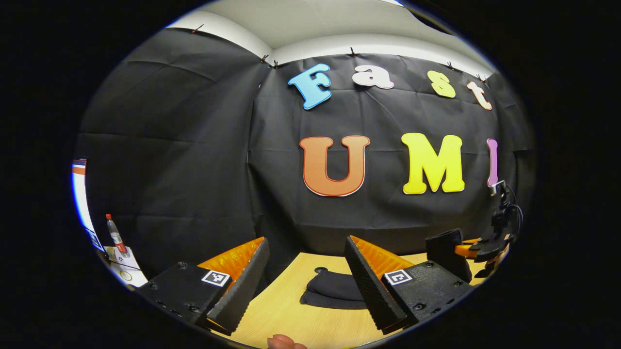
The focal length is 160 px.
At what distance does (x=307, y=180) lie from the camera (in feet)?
2.143

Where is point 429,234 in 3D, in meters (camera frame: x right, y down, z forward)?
(0.540, 0.297, 0.498)

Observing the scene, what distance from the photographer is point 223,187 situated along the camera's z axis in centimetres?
57.9

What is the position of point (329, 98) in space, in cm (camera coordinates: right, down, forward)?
(10.0, -43.9, 67.1)

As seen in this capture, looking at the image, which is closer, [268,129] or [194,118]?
[194,118]

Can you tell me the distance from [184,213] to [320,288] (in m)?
0.567

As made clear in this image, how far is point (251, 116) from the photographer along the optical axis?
68.4 cm

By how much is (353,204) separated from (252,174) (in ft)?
1.548

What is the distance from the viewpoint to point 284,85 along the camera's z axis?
2.428 feet

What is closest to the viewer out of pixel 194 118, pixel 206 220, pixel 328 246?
pixel 194 118

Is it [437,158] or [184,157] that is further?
[437,158]

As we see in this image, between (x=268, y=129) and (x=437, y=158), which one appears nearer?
(x=437, y=158)

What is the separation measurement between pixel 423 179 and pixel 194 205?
3.018ft

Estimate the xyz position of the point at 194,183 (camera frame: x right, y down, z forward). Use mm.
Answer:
(-438, 30, 472)

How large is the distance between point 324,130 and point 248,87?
1.603ft

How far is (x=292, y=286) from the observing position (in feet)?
1.260

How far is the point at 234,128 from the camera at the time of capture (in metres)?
0.607

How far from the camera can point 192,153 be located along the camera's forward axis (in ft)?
1.501

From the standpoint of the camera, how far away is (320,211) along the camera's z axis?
2.040ft

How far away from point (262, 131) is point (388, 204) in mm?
659

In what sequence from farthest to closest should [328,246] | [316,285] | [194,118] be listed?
1. [328,246]
2. [194,118]
3. [316,285]

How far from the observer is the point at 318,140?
66.0cm

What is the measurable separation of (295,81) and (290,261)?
1.116 metres
